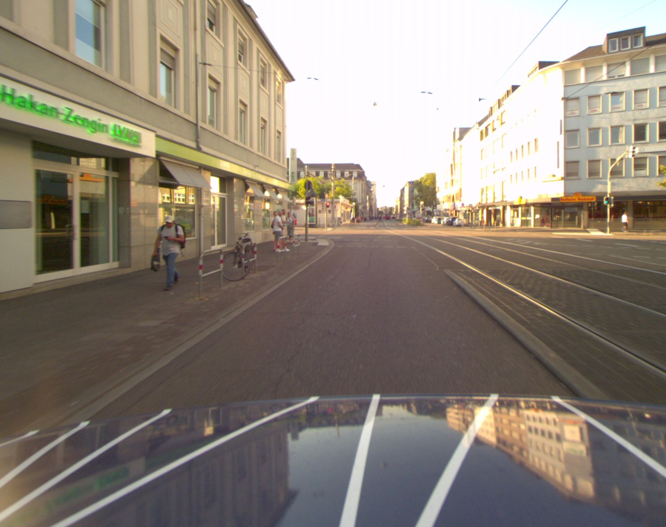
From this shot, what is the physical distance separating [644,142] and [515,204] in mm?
14192

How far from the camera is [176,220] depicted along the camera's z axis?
13.0 meters

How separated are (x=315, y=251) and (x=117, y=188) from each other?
8.45 meters

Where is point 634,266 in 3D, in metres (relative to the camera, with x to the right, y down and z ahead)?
(9.08, 0.14, 9.49)

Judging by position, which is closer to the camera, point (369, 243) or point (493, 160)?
point (369, 243)

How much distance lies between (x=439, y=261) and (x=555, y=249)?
24.1 ft

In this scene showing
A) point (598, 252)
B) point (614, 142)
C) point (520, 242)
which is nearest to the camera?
point (598, 252)

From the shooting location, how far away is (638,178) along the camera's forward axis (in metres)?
27.6

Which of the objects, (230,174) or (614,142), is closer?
(230,174)

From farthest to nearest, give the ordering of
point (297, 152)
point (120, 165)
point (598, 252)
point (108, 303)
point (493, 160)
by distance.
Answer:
1. point (493, 160)
2. point (297, 152)
3. point (598, 252)
4. point (120, 165)
5. point (108, 303)

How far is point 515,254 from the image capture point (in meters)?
12.9

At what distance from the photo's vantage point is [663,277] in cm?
786

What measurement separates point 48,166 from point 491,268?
12.0 m

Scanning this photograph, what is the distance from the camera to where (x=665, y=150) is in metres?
26.2

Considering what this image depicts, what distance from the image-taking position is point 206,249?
45.3 ft

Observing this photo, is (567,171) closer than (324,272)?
No

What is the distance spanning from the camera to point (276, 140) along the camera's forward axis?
2161 cm

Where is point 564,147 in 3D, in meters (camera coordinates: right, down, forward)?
(22.69, -11.17, 30.32)

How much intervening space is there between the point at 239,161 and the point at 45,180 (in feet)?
26.1

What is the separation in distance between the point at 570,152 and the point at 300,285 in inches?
1337

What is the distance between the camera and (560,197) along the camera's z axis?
97.9ft

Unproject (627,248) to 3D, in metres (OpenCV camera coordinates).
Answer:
(13.86, -0.63, 14.74)

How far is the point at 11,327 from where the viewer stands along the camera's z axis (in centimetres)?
600
